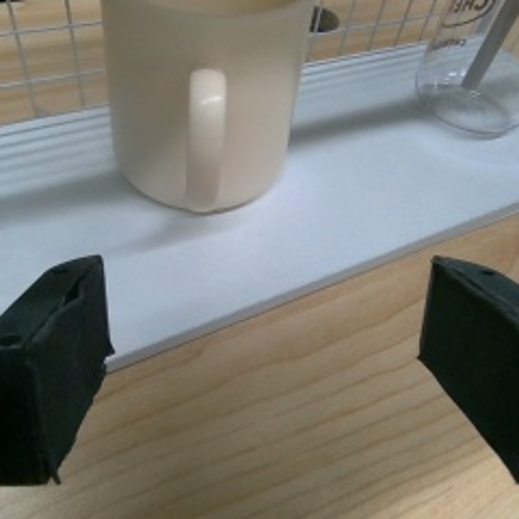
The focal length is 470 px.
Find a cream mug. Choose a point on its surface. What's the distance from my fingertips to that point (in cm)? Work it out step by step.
Where the fingertips would meet: at (258, 290), depth ≈ 11.4 cm
Cream mug: at (204, 98), depth ≈ 14.4 cm
Ahead = object depth - fingertip depth = 14.4 - 11.4 = 3.0 cm
Right of the fingertips ≈ -1.4 cm
Down from the fingertips ≈ -5.7 cm
Straight-line distance = √(ahead² + right² + down²) = √(3.0² + (-1.4)² + (-5.7)²) = 6.6 cm
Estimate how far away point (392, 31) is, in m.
0.385
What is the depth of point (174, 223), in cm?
21.4
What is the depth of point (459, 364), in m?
0.088
